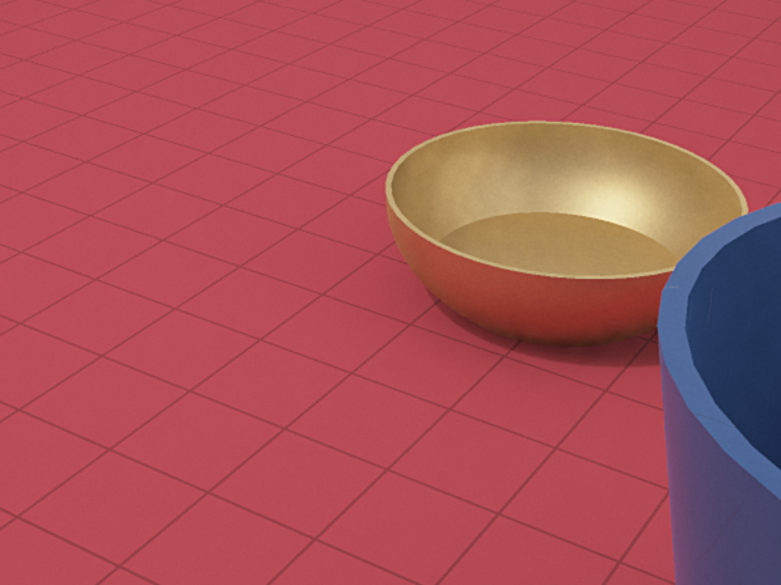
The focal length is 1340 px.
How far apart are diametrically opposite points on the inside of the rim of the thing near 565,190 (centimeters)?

~7.7 centimetres

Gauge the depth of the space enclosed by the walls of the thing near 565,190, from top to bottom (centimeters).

~2.0 centimetres

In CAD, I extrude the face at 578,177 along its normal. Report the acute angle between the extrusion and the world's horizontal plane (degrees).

~29 deg

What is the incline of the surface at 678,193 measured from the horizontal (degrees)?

~68 deg

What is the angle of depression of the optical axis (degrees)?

~30 deg

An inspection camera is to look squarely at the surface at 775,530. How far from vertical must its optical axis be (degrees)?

~80 deg

